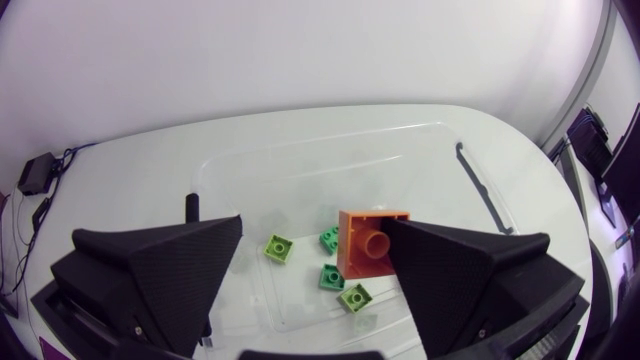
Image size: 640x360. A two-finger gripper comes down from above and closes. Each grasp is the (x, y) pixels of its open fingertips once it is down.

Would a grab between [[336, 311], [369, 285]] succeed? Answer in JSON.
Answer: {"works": true}

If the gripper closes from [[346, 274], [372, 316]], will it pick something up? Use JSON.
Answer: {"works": true}

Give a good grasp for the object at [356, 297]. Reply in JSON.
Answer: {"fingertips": [[337, 310], [368, 286]]}

